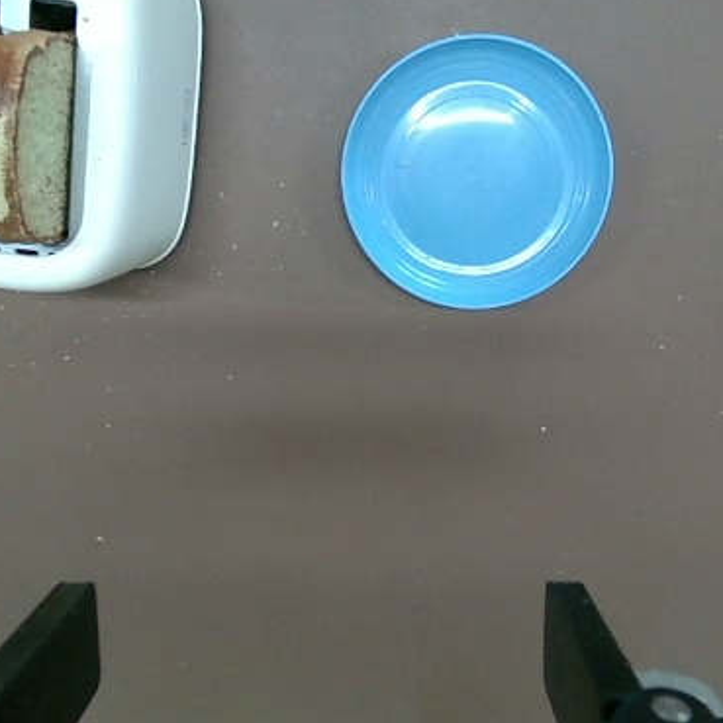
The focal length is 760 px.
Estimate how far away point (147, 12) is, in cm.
42.8
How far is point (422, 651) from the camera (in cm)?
65.9
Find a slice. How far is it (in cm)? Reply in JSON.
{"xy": [26, 67], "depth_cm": 35.1}
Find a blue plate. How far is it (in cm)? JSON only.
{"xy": [479, 145], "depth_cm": 56.8}
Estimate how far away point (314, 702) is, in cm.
66.9
